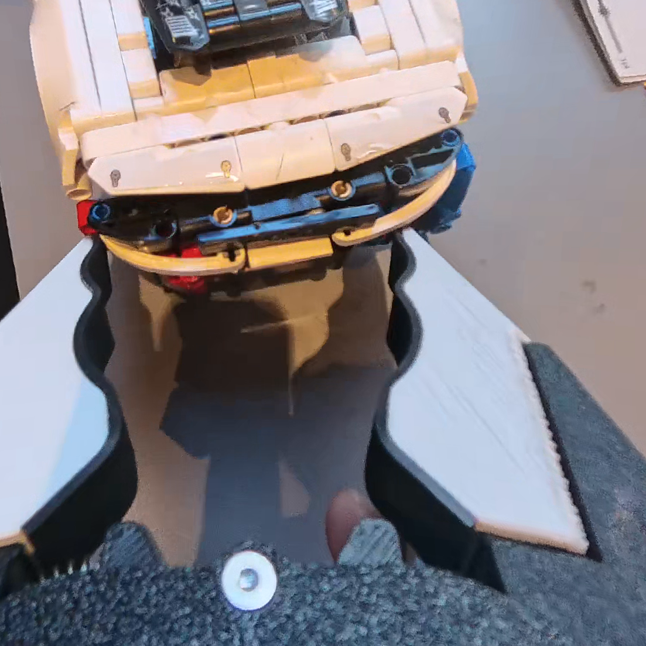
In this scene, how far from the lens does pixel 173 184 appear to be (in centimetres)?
10.8

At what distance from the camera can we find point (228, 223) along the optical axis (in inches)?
4.61

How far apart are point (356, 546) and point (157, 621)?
0.081ft

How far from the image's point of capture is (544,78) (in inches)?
8.38

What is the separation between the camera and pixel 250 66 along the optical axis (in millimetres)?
116

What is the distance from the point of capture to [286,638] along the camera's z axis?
5.1 centimetres

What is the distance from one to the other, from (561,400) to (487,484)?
0.97 inches

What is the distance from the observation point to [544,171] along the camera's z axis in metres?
0.204

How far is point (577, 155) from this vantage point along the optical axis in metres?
0.207

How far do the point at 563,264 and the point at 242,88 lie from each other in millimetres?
143

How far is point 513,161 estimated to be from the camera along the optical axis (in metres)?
0.203

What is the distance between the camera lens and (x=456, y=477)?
0.073m

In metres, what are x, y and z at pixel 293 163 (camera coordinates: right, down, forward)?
(-0.008, -0.040, 0.114)

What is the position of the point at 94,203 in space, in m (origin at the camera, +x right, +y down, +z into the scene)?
(-0.062, -0.032, 0.115)

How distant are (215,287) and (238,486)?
0.226ft

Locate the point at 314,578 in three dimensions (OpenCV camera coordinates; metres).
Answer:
(-0.002, 0.028, 0.055)
